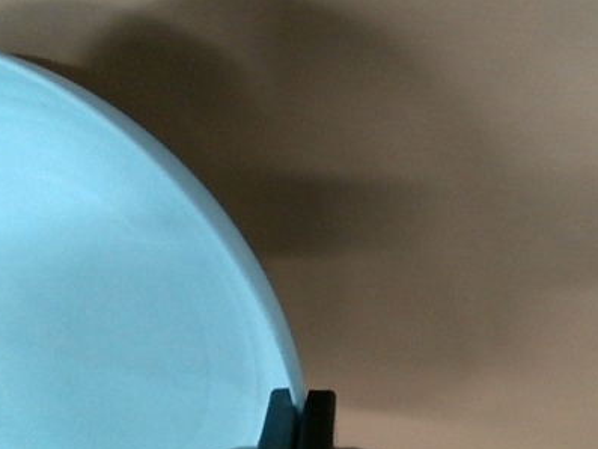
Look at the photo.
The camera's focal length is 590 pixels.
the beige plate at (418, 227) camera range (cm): Can't see any beige plate.
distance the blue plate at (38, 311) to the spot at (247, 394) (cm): 8.1
